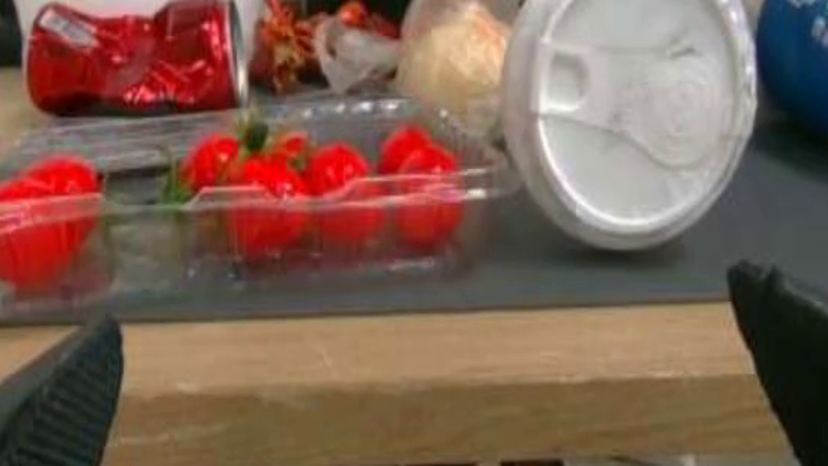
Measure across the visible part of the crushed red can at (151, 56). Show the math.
Real size ~ 12.4 cm
Edges: (27, 62), (236, 53)
Size in pixels = sqrt((236 - 27)**2 + (62 - 53)**2) = 209 px
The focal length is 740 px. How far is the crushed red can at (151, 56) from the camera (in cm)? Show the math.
Depth = focal length * real size / size in pixels = 740 * 12.4 / 209 = 43.9 cm
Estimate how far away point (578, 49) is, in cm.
24.4
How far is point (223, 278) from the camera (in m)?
0.241
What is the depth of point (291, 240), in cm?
23.7
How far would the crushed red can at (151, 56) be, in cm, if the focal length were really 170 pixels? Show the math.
Depth = focal length * real size / size in pixels = 170 * 12.4 / 209 = 10.1 cm
